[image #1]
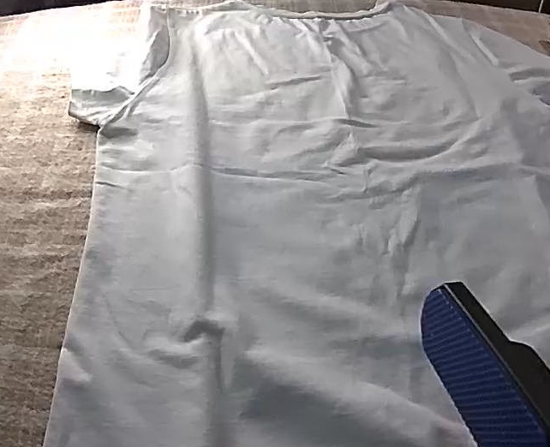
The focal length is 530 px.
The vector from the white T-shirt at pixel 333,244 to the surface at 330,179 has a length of 5.7cm.
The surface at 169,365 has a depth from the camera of 28.1cm.
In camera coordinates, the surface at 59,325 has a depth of 29.3cm.
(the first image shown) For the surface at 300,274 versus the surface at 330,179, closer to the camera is the surface at 300,274.
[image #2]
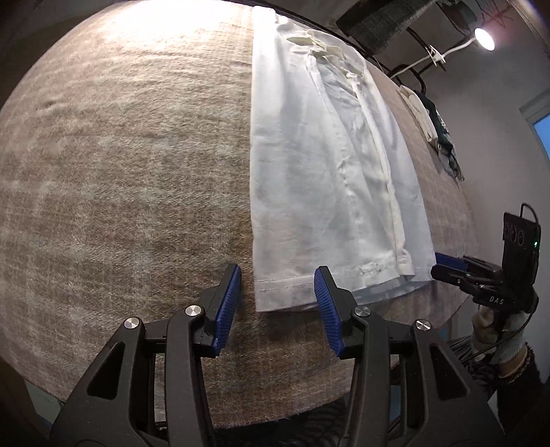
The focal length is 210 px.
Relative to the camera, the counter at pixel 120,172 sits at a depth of 10.8cm.
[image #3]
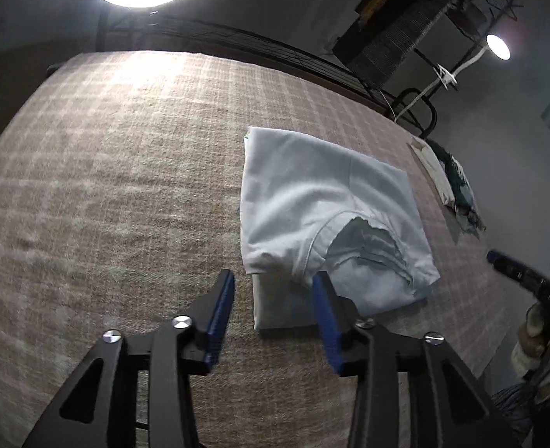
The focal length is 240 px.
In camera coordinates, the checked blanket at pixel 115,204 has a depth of 17.8cm.
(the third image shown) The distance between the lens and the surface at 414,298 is 25.0cm.
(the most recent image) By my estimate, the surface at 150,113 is 24.3cm from the camera.
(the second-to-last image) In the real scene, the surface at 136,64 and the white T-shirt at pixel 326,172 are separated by 21.8cm, point to point.
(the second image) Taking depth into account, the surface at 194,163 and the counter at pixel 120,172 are 5.2cm apart.
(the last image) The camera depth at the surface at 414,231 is 30.2cm.
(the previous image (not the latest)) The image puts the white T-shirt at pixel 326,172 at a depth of 16.9cm.
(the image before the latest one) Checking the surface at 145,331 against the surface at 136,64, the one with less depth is the surface at 145,331.
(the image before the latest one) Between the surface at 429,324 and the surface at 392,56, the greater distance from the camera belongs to the surface at 392,56.
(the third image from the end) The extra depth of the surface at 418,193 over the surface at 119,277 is 5.1cm.
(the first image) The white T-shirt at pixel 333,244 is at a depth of 33.9cm.
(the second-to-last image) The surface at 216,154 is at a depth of 14.1cm.
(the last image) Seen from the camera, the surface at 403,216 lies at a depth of 30.6cm.
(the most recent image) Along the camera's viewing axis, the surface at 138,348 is 6.5cm out.
